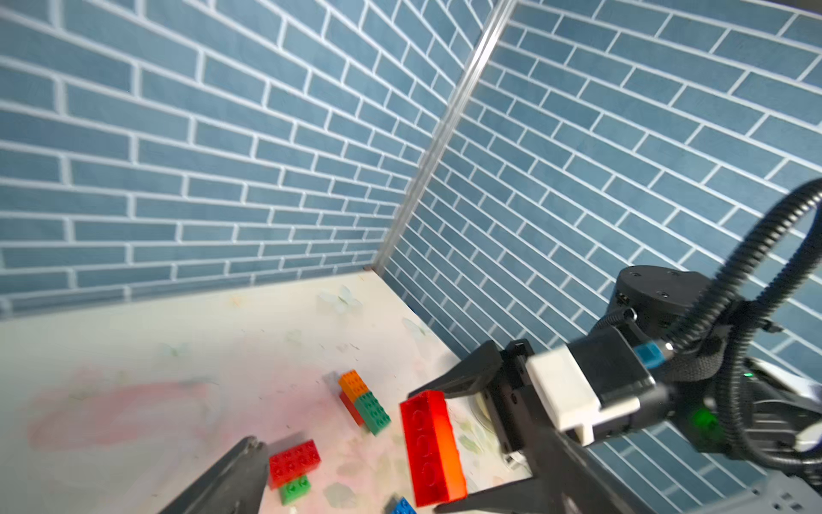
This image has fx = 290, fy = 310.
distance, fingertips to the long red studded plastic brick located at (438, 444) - 10.4 centimeters
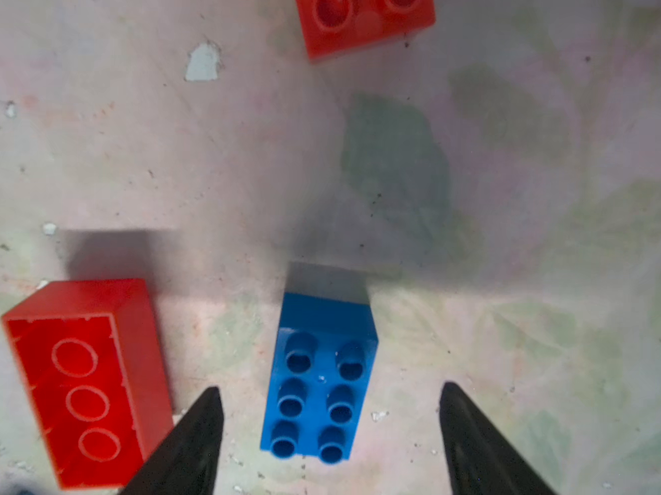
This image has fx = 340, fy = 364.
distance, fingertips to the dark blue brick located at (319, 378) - 1.4 centimeters
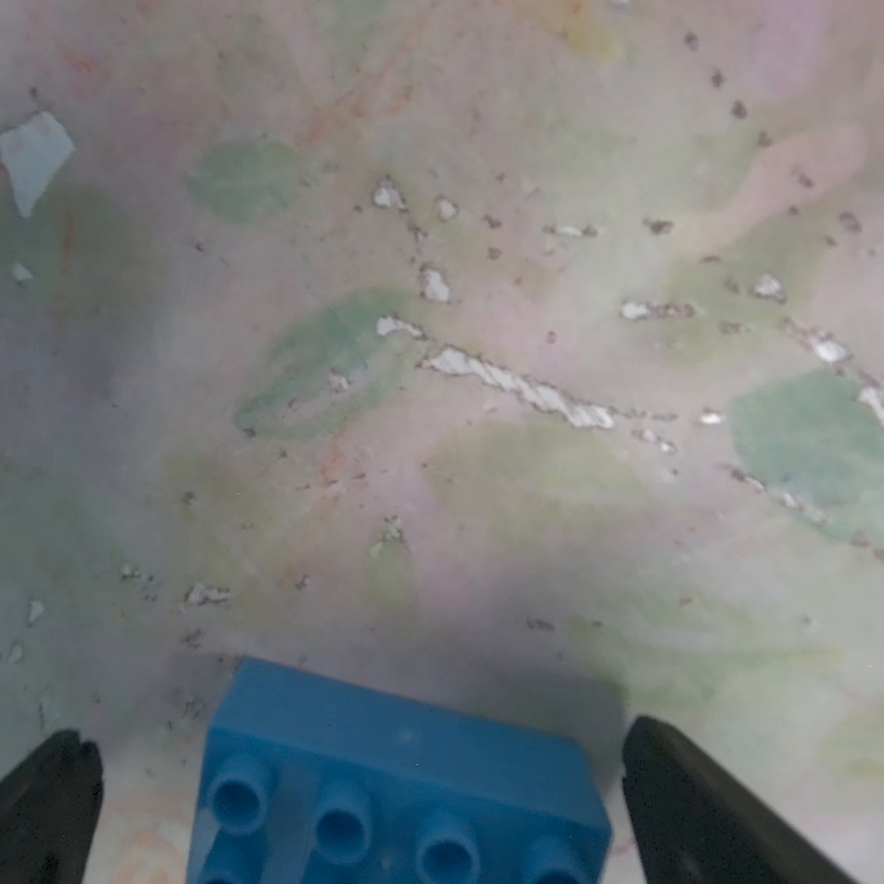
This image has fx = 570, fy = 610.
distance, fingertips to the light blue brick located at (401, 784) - 1.2 centimeters
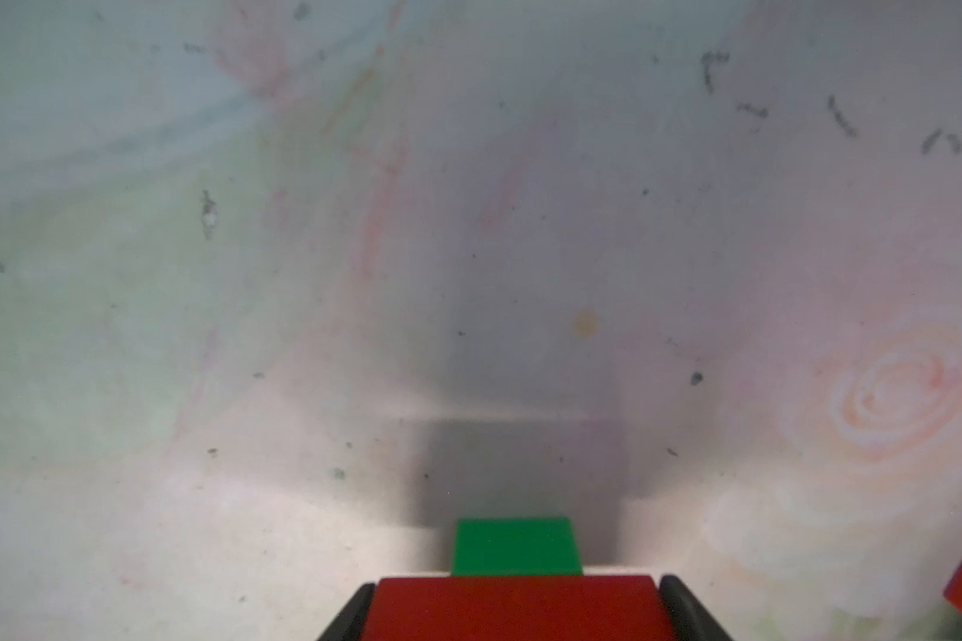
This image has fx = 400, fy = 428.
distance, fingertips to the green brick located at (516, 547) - 1.1 centimeters
